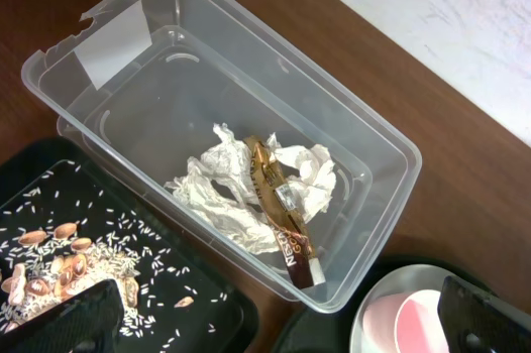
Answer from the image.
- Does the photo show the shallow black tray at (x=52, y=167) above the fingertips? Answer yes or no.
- yes
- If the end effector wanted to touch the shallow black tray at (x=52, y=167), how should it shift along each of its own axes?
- 233 mm left, 61 mm down, 229 mm forward
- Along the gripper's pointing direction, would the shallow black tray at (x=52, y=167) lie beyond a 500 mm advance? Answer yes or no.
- no
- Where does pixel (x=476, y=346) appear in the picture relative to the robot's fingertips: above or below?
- below
